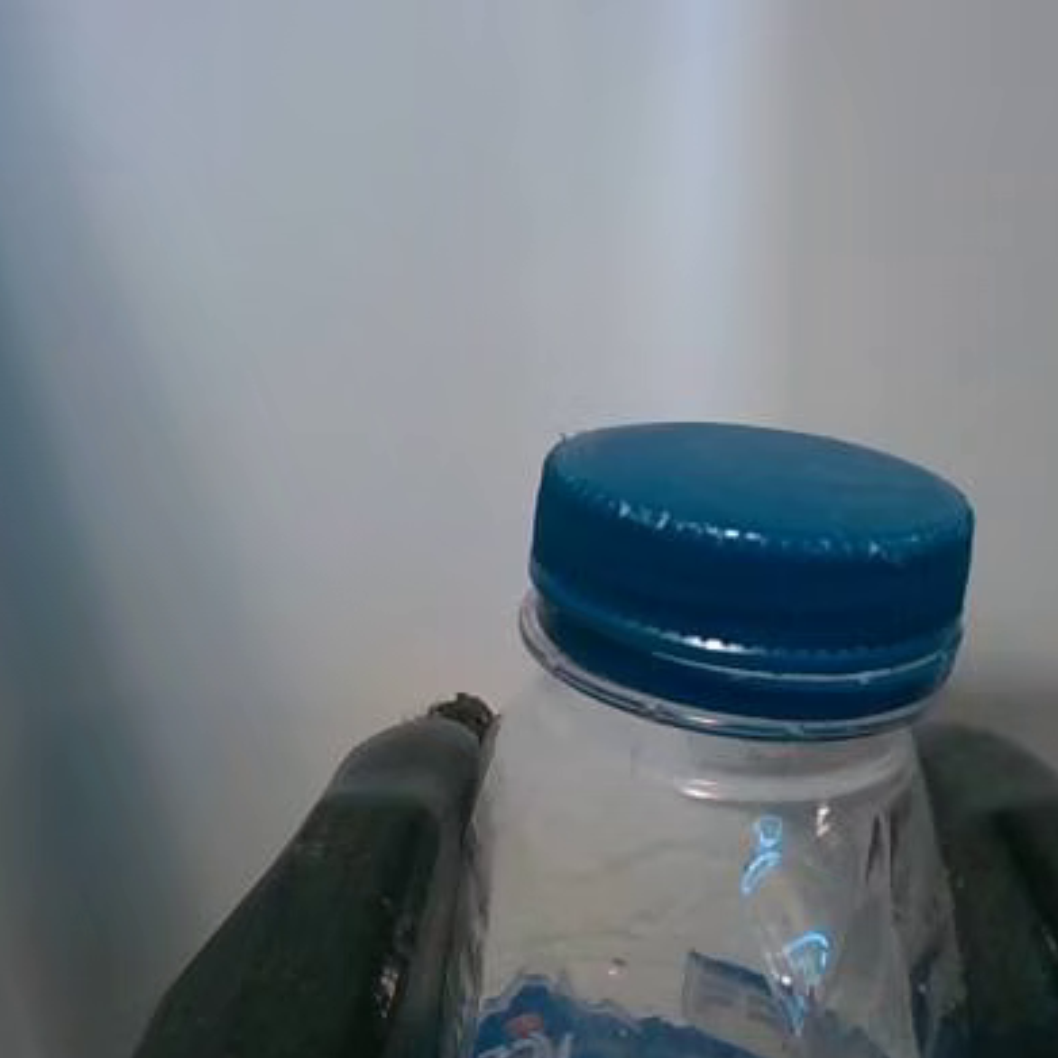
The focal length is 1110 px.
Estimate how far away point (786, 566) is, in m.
0.066
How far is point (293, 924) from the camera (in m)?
0.066
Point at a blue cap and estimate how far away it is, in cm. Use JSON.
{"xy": [756, 561], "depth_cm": 6.6}
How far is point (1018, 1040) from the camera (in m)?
0.068
